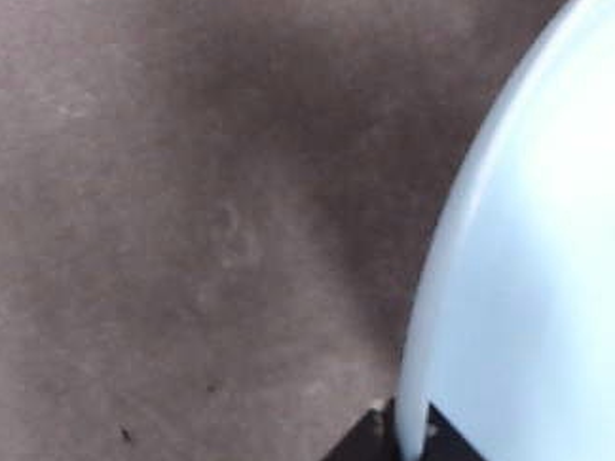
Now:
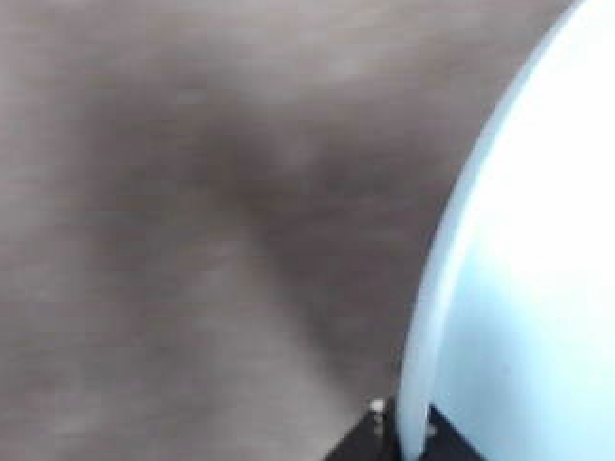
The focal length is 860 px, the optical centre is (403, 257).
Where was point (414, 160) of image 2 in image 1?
hidden
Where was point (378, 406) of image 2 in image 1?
on the gripper
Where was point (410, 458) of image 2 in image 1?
on the gripper
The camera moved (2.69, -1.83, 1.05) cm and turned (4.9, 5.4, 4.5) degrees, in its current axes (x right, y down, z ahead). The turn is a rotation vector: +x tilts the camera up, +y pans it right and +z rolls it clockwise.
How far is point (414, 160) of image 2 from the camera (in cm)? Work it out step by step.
Match in image 1: hidden, so can't triangulate
Estimated depth ≈ 29.4 cm
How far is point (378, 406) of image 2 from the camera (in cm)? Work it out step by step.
Match in image 1: it moves with the camera, so can't triangulate
Estimated depth ≈ 13.2 cm
